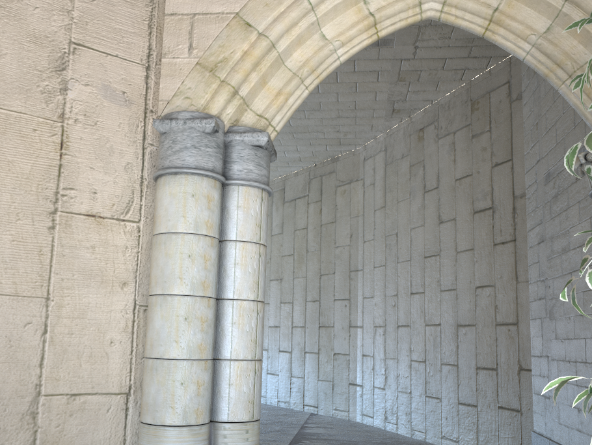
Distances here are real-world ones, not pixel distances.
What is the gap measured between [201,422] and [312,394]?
556cm

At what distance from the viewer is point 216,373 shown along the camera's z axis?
7.17 feet

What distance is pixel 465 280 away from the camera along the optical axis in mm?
5170

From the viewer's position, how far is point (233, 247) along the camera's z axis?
228 cm

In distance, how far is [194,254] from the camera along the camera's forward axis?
7.03ft

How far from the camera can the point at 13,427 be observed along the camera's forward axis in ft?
6.43

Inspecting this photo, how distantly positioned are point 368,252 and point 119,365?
4899mm

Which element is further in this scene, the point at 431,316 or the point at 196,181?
the point at 431,316

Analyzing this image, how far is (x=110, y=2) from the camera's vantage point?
2.42 meters

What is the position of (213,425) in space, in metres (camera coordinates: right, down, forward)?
(-0.31, 0.77, 2.15)

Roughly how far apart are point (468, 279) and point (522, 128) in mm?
1354

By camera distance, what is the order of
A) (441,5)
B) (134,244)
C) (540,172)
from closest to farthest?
(134,244) < (441,5) < (540,172)

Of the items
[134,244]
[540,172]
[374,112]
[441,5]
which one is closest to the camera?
[134,244]

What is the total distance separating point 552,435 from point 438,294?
6.10 ft

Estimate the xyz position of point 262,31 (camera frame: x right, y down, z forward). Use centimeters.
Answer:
(-13, -76, 235)

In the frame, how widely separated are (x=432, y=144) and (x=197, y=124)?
4084 mm

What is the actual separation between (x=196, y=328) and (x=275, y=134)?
906mm

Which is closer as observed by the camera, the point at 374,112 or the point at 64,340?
the point at 64,340

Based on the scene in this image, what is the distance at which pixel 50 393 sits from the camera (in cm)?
205

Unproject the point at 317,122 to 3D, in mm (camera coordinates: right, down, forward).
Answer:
(244, -1124, 6545)

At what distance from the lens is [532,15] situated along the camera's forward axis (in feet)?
7.88

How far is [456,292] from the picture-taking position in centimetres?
527
